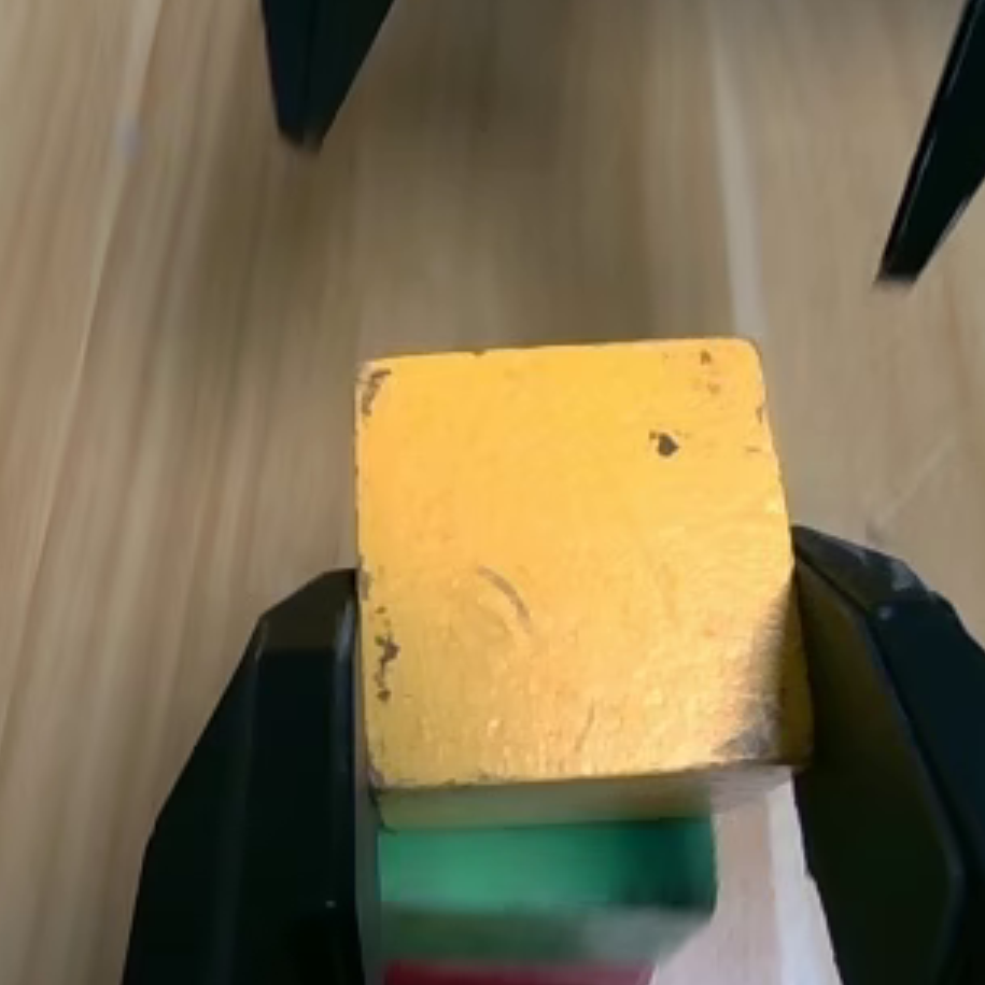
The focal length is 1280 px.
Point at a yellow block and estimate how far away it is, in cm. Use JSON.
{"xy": [576, 563], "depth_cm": 11.7}
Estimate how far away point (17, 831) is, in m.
0.23
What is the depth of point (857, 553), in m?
0.12
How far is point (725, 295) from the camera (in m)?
0.28
